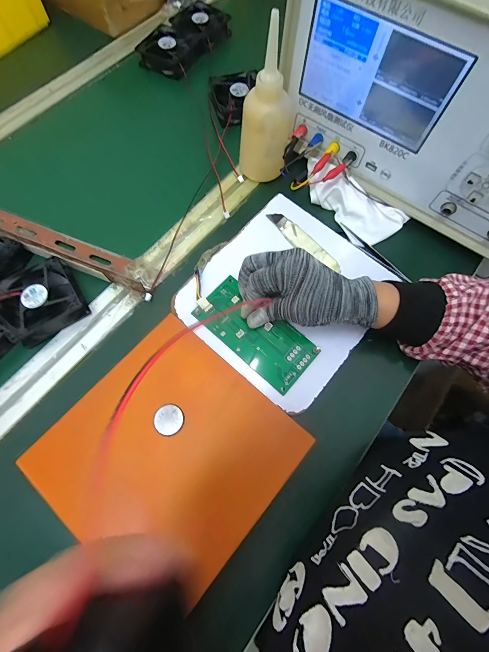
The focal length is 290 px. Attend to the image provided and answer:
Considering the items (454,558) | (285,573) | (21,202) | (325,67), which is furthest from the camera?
(21,202)

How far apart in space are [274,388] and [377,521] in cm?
13.8

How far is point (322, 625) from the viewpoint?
0.619ft

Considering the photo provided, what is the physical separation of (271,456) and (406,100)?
38.0 cm

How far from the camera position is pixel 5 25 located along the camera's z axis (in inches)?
18.56

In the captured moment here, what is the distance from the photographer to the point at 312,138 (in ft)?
1.26

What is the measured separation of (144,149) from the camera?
19.29 inches

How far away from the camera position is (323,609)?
0.19 metres

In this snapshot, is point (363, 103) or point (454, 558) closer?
point (454, 558)

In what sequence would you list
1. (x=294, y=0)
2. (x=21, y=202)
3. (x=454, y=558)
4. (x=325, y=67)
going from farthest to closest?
(x=21, y=202) → (x=325, y=67) → (x=294, y=0) → (x=454, y=558)

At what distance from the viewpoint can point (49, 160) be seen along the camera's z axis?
459mm

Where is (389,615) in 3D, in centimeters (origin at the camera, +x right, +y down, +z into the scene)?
(8.8, 17.6, 17.8)

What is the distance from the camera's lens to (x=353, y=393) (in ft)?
1.12

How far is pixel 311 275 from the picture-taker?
0.27 meters

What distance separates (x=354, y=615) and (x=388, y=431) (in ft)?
0.52

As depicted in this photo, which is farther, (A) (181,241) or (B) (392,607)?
(A) (181,241)

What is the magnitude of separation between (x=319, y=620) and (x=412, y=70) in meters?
0.46

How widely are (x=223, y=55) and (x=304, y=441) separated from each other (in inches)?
25.64

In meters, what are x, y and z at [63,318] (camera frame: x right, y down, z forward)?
(-0.202, -0.008, 0.325)

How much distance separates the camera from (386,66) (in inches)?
11.23

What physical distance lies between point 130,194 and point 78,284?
22.6cm

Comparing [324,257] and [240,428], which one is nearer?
[240,428]

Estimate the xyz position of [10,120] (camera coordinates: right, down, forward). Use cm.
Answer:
(-35.7, -31.4, 44.7)
